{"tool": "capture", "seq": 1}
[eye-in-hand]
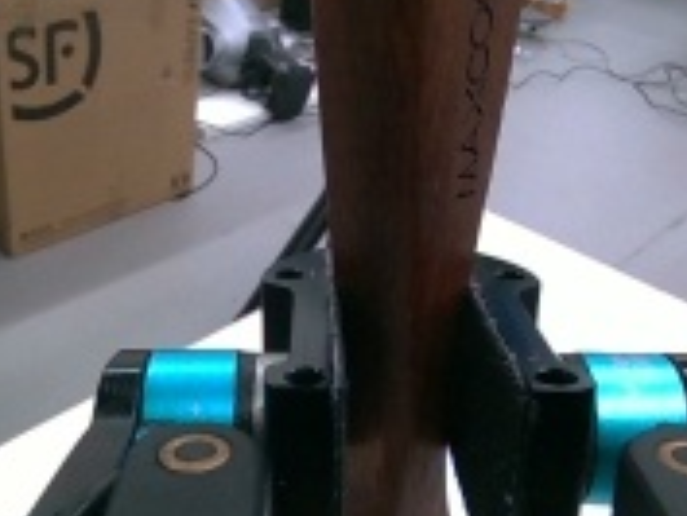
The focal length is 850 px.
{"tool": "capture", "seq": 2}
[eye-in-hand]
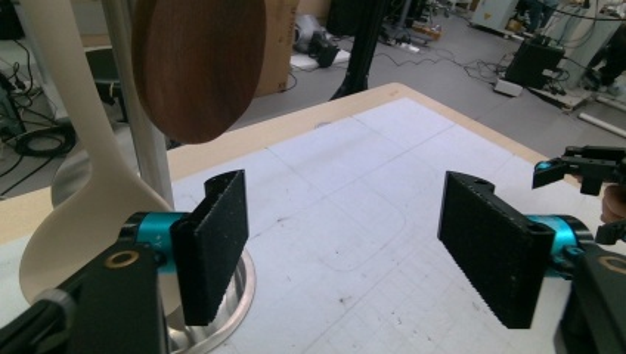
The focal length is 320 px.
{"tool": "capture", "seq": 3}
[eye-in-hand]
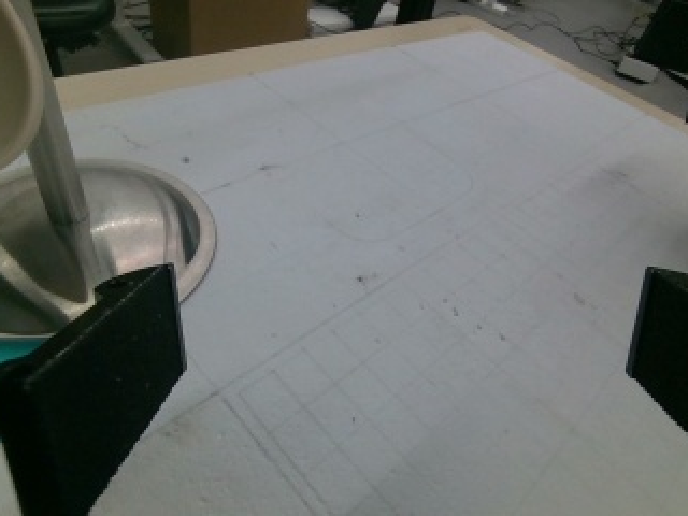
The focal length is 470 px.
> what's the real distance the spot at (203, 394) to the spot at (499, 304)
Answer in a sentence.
I get 0.18 meters.
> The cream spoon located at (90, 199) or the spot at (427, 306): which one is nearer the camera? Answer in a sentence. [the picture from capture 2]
The cream spoon located at (90, 199) is in front.
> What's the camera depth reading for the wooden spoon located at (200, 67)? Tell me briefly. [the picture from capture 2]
Approximately 0.14 meters.
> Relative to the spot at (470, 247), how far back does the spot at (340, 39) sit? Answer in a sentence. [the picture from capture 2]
I'd say 3.07 meters.
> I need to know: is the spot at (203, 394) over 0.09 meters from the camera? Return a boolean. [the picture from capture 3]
True
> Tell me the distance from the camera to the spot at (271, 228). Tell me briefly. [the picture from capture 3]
0.30 meters from the camera.
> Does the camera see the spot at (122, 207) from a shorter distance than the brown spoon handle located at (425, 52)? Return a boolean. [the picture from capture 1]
False
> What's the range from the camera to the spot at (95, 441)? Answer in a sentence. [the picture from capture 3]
It's roughly 0.07 meters from the lens.
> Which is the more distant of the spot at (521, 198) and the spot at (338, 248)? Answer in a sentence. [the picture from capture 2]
The spot at (521, 198) is the more distant one.
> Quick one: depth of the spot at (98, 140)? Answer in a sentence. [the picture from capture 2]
I'd say 0.15 meters.
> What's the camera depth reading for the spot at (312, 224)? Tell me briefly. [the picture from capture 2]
0.39 meters, roughly.
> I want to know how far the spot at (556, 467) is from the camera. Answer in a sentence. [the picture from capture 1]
It's about 0.08 meters away.
